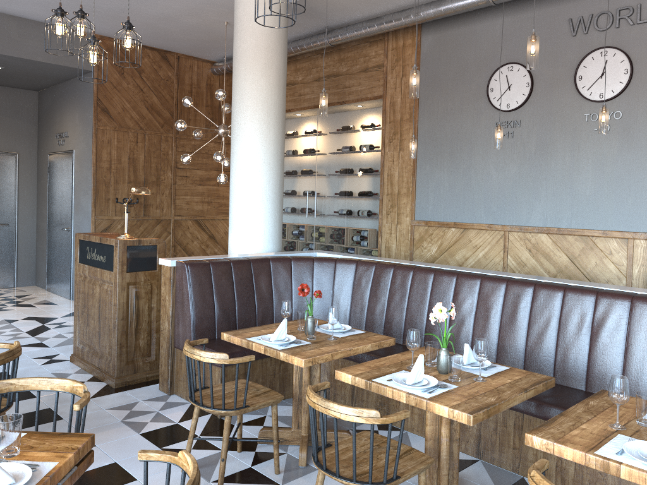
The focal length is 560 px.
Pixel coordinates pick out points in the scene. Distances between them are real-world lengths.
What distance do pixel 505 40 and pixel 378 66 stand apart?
1.92m

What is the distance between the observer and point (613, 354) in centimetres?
354

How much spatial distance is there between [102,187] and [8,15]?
2.60 m

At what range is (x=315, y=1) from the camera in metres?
6.69

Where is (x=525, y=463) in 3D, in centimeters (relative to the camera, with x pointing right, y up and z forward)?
(126, -153, 349)

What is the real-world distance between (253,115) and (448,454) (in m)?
4.00

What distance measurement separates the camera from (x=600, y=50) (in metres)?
5.74

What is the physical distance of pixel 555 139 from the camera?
610 cm

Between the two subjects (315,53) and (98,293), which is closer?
(98,293)

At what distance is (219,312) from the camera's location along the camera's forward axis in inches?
187

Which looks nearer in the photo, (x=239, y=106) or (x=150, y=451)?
(x=150, y=451)

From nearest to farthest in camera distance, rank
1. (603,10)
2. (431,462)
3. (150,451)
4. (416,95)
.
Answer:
(150,451) < (431,462) < (416,95) < (603,10)

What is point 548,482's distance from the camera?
5.80 feet

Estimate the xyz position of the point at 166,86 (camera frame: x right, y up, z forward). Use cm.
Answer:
(-256, 216, 914)

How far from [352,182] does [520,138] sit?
2667mm

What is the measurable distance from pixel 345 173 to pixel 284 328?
497 centimetres

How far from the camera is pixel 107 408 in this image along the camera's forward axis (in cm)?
442

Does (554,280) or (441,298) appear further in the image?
(441,298)

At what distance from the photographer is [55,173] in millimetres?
9399

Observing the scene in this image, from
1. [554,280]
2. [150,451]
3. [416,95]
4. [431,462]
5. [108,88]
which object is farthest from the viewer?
[108,88]

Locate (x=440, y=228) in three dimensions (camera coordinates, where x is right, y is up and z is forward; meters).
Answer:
(1.50, -0.13, 7.14)

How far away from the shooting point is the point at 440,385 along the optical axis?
9.26 feet

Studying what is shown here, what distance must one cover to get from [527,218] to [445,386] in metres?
3.99
